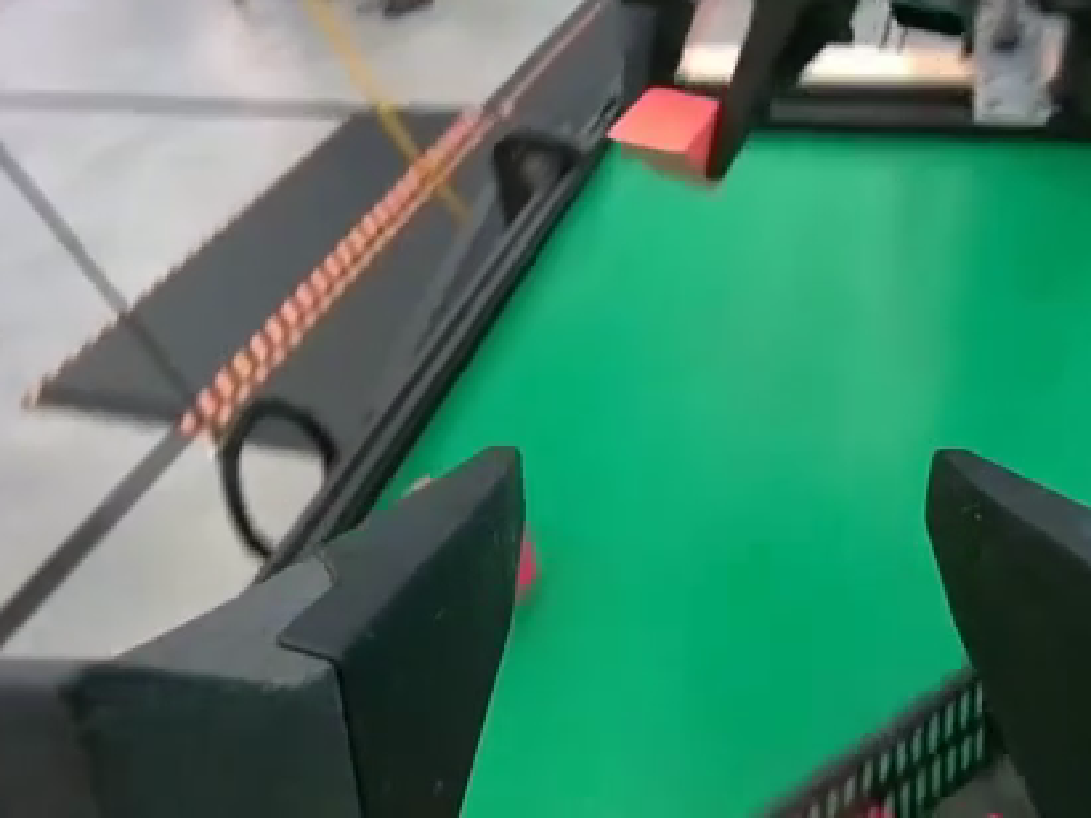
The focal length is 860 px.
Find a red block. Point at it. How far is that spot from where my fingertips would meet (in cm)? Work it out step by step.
Where the fingertips would meet: at (729, 499), depth ≈ 11.0 cm
Red block: at (662, 128), depth ≈ 33.1 cm
Ahead = object depth − fingertip depth = 33.1 − 11.0 = 22.1 cm
Right of the fingertips ≈ -0.5 cm
Down from the fingertips ≈ -10.4 cm
Distance = √(ahead² + right² + down²) = √(22.1² + (-0.5)² + (-10.4)²) = 24.4 cm
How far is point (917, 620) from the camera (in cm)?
34.9
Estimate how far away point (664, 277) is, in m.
0.553
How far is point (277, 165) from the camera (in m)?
2.688
